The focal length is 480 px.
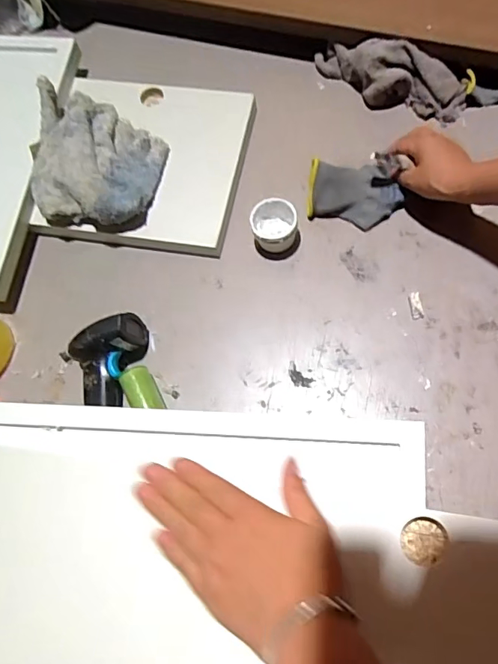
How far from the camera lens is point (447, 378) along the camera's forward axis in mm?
544

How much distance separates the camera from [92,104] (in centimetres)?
70.6

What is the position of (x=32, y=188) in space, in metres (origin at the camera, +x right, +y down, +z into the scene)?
(-0.277, -0.181, 0.666)

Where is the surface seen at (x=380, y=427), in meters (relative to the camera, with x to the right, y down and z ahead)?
(0.114, 0.084, 0.399)

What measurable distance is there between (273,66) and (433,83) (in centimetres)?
23.3

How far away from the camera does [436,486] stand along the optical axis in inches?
19.52

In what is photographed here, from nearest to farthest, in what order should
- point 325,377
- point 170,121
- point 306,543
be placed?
point 306,543
point 325,377
point 170,121

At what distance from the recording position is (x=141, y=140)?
668 mm

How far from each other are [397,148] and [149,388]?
1.396 ft

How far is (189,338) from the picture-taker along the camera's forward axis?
61.5 cm

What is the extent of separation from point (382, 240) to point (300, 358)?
191 millimetres

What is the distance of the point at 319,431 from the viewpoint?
0.41 metres

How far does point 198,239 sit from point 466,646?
0.53 metres

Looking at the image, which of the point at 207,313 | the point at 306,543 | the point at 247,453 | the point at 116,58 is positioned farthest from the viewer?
the point at 116,58

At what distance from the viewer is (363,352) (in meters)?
0.57

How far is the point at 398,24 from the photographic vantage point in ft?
2.16

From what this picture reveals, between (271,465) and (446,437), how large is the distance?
235mm

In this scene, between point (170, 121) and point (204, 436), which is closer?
point (204, 436)

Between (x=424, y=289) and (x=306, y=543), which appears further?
(x=424, y=289)

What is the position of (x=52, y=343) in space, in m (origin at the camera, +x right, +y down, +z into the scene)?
(-0.248, 0.019, 0.630)

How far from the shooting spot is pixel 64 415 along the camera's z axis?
0.44 m

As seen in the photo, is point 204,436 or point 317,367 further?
point 317,367

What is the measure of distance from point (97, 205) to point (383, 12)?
450 millimetres
